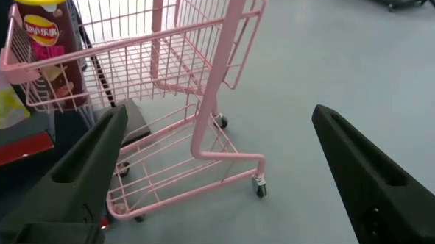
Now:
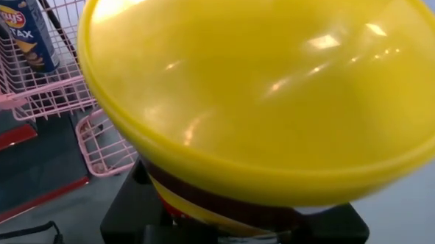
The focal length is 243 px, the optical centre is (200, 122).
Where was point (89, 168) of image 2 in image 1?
[108, 207]
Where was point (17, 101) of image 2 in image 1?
[29, 72]
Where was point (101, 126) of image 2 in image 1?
[126, 163]
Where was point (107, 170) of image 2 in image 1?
[129, 210]
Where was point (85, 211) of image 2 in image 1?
out of view
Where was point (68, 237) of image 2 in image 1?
out of view
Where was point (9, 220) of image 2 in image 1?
out of view
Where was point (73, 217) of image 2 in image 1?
out of view
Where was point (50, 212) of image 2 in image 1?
out of view
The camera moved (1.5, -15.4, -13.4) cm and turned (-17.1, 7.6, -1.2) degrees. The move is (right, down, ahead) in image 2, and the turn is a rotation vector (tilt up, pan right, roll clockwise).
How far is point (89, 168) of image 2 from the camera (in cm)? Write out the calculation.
Match in image 1: (108, 207)
Lens distortion: small
Without the rotation = (108, 207) rotated by (17.1, -7.6, 1.2) degrees = (74, 132)
Shift in y = 132 - 168 = -36 px
Pixels from centre = 132 - 122 = 10 px
Depth = (focal length * move down - pixels from centre * move ahead) / shift = (243 * (-15.4) - 10 * (-13.4)) / (-36) = (-3742.2 - (-134)) / (-36) = -3608.2 / (-36) = 100.2 cm
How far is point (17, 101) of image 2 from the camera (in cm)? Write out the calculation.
Match in image 1: (29, 72)
Lens distortion: small
Without the rotation = (29, 72) rotated by (17.1, -7.6, 1.2) degrees = (-50, -29)
Shift in y = -29 - 101 = -130 px
Pixels from centre = -29 - 122 = -151 px
Depth = (focal length * move down - pixels from centre * move ahead) / shift = (243 * (-15.4) - (-151) * (-13.4)) / (-130) = (-3742.2 - 2023.4) / (-130) = -5765.6 / (-130) = 44.4 cm
